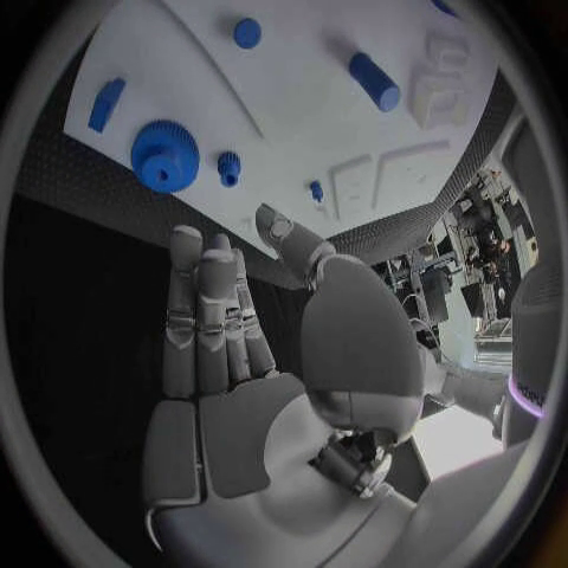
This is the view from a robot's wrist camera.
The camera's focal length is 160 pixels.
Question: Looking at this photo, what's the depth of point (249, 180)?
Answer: ~159 millimeters

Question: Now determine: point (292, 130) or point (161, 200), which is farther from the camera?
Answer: point (161, 200)

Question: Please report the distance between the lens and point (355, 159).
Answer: ~148 millimeters

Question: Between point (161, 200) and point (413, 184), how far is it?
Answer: ~356 millimeters

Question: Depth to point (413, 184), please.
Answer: ~180 millimeters

